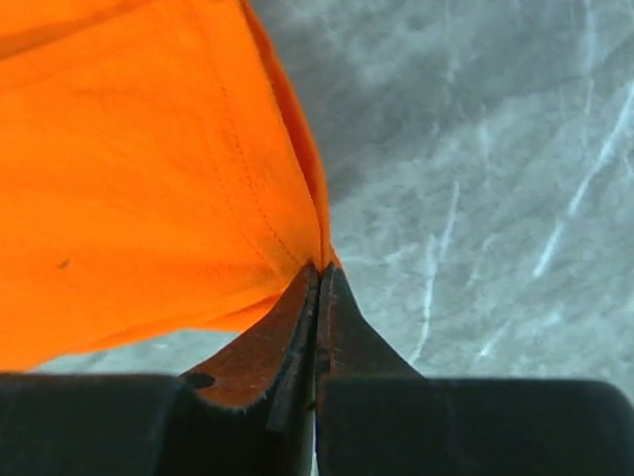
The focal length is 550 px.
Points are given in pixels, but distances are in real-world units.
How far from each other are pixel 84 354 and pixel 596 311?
0.687ft

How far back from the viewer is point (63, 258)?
18.9 centimetres

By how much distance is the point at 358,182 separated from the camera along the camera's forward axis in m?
0.188

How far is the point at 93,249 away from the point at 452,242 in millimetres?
127

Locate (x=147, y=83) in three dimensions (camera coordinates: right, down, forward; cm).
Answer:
(-5.0, -4.5, 16.2)

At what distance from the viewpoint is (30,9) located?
15.1 centimetres

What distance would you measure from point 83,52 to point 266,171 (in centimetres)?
6.2

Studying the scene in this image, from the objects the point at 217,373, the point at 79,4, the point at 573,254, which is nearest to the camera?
the point at 217,373

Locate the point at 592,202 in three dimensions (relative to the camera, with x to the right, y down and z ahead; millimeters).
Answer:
(104, -13, 202)

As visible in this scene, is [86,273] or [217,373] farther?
[86,273]

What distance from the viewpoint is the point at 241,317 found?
20.3 cm

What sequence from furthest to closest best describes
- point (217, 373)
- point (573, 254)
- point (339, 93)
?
point (573, 254) → point (339, 93) → point (217, 373)

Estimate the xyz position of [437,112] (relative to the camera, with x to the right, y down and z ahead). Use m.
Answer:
(0.039, -0.041, 0.177)

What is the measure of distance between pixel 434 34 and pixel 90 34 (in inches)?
3.94

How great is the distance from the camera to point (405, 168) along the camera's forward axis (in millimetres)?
187

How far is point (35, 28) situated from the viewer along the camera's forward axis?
0.154 m

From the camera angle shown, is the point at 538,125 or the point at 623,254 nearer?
the point at 538,125

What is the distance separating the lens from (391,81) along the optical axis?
0.171 m

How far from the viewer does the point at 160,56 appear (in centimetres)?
15.8

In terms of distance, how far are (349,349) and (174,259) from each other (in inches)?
4.44

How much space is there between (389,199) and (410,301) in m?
0.047

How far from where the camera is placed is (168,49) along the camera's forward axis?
157mm

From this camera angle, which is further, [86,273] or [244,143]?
[86,273]
